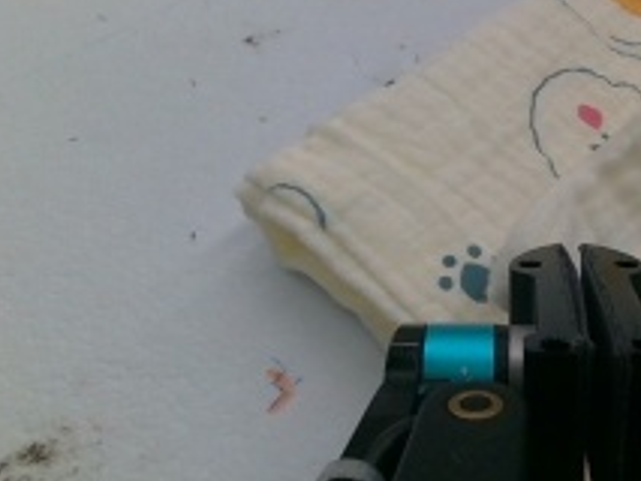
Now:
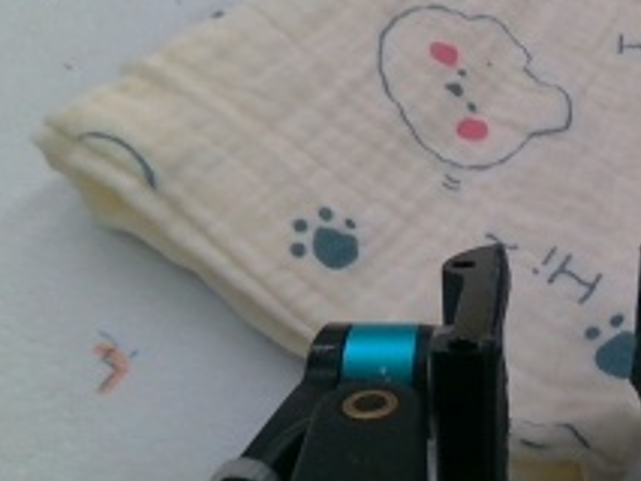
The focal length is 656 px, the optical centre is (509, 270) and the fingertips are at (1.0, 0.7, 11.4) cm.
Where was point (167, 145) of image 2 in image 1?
[338, 191]
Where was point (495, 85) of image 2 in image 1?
[634, 147]
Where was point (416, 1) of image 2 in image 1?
[566, 64]
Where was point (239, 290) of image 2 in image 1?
[390, 320]
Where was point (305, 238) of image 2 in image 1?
[453, 273]
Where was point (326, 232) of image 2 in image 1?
[473, 268]
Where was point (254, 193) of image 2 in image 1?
[409, 231]
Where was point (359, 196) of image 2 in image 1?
[506, 236]
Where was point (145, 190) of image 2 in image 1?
[317, 230]
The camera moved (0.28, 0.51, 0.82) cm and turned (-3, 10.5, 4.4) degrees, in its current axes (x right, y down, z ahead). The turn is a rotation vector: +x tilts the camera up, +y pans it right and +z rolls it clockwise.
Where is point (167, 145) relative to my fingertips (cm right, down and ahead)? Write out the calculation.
Match in image 1: (338, 191)
Lens distortion: small, but there's too little parallax to triangulate reliably
Depth ~ 13.4 cm
Right of the camera = (x - centre x) * depth / focal length = (167 - 509) * 13.4 / 656 = -7.0 cm
Down from the camera = (y - centre y) * depth / focal length = (145 - 270) * 13.4 / 656 = -2.6 cm
From the fingertips = (right, down, depth) - fingertips = (-7.0, -2.6, 13.4) - (1.0, 0.7, 11.4) = (-8.0, -3.3, 2.0) cm
Between the fingers? no
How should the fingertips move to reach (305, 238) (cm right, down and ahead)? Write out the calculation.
Match in image 1: (453, 273)
Lens distortion: small
Without the rotation = (453, 273) rotated by (3, -10.5, -4.4) degrees = (328, 247)
Parallax in x = 328 - 305 = 23 px
Pixels from centre = 328 - 509 = -181 px
Depth = (focal length * move right - pixels from centre * move ahead) / parallax = (656 * 0.28 - (-181) * 0.82) / 23 = (183.68 - (-148.42)) / 23 = 332.1 / 23 = 14.4 cm
Right of the camera = (x - centre x) * depth / focal length = (305 - 509) * 14.4 / 656 = -4.5 cm
Down from the camera = (y - centre y) * depth / focal length = (238 - 270) * 14.4 / 656 = -0.7 cm
From the fingertips = (right, down, depth) - fingertips = (-4.5, -0.7, 14.4) - (1.0, 0.7, 11.4) = (-5.5, -1.4, 3.0) cm
Between the fingers? no
